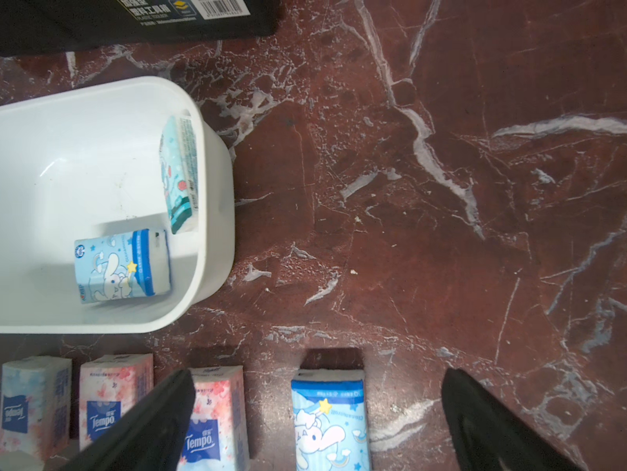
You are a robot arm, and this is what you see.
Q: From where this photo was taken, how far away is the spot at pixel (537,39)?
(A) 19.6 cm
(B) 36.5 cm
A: A
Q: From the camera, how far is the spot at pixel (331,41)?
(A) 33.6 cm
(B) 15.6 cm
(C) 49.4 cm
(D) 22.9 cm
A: D
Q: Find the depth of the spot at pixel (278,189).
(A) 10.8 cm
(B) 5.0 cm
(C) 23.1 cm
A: C
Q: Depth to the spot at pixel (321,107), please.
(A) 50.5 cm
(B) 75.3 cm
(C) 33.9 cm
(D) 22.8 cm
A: D
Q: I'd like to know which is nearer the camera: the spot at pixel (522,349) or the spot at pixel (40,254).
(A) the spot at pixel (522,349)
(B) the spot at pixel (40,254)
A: A
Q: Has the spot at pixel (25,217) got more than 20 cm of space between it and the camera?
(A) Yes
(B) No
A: A
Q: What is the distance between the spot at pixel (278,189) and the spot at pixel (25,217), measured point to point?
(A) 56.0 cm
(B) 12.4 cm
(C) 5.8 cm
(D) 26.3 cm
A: D
